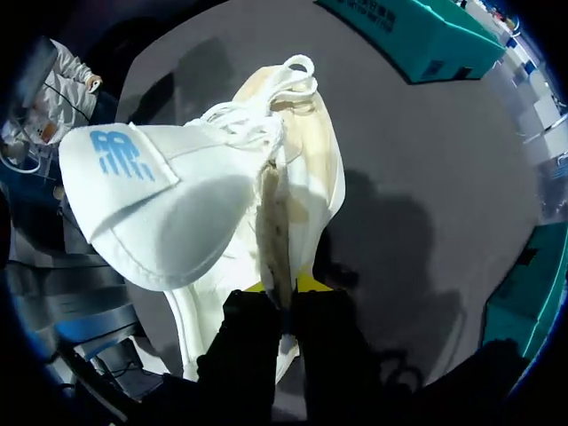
distance from camera to the spot at 360,150 (centimetres) = 21.1
camera-nearest of the spot at 165,114 and the spot at 353,224 = spot at 353,224
the spot at 377,77 distance to camera (centimetres) = 21.9
Euclidean distance the spot at 165,114 to the spot at 447,191 (centimetres) = 47.8
the spot at 447,191 depth (from camera) (centimetres) = 18.6
distance from the spot at 377,77 to the spot at 360,150 (centimetres) = 14.1
distance between the spot at 396,234 and the spot at 353,224 (centimetres) = 5.6
